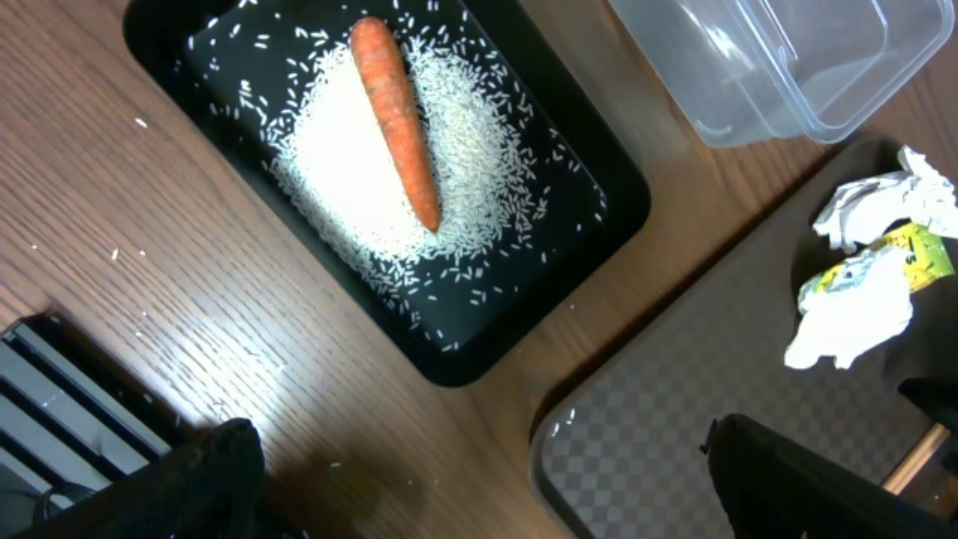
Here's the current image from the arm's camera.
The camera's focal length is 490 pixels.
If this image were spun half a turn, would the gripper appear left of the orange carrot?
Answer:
Yes.
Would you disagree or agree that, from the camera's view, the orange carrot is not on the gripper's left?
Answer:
Disagree.
